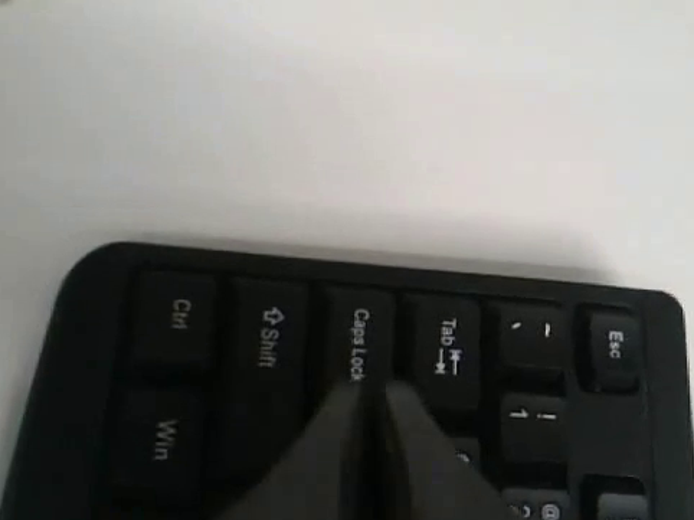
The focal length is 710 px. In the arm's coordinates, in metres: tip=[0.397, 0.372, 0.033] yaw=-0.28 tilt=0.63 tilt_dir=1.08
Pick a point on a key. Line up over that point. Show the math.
Key: at (176, 303)
Going straight down, the gripper lands at: (336, 466)
Error right in the image ≈ -0.036 m
Error up in the image ≈ 0.032 m
Image right, in the arm's axes = (cos(yaw), sin(yaw)) = (cos(-0.28), sin(-0.28)) = (0.961, -0.276)
Image up, in the arm's axes = (-sin(yaw), cos(yaw)) = (0.276, 0.961)
Move = error right × image right + error up × image up = -0.036 × (0.961, -0.276) + 0.032 × (0.276, 0.961) = (-0.026, 0.041) m
New position = tip + move = (0.397, 0.372) + (-0.026, 0.041) = (0.371, 0.413) m
Distance to move = √((-0.026)² + 0.041²) = 0.049 m
Lined up before moving (within 0.02 m)? 0.049 ≥ 0.02, so no
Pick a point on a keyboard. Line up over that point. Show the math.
Keyboard: at (187, 360)
Going straight down, the gripper lands at: (336, 466)
Error right in the image ≈ -0.033 m
Error up in the image ≈ 0.020 m
Image right, in the arm's axes = (cos(yaw), sin(yaw)) = (cos(-0.28), sin(-0.28)) = (0.961, -0.276)
Image up, in the arm's axes = (-sin(yaw), cos(yaw)) = (0.276, 0.961)
Move = error right × image right + error up × image up = -0.033 × (0.961, -0.276) + 0.020 × (0.276, 0.961) = (-0.026, 0.028) m
New position = tip + move = (0.397, 0.372) + (-0.026, 0.028) = (0.371, 0.400) m
Distance to move = √((-0.026)² + 0.028²) = 0.038 m
Lined up before moving (within 0.02 m)? 0.038 ≥ 0.02, so no
